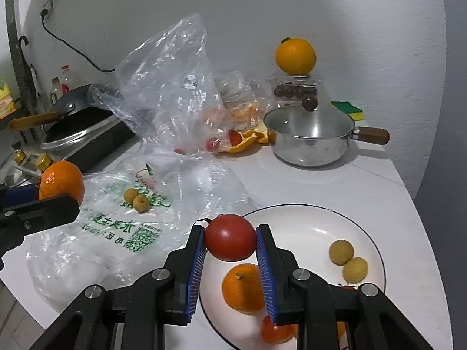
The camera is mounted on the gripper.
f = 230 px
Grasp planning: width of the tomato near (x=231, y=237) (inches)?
1.0 inches
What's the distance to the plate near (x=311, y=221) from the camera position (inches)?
9.8 inches
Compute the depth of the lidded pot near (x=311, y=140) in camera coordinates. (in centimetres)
32.9 centimetres
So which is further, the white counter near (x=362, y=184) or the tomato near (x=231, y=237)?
The white counter
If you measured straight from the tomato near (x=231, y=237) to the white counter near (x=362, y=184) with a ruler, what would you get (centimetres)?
29.6 centimetres
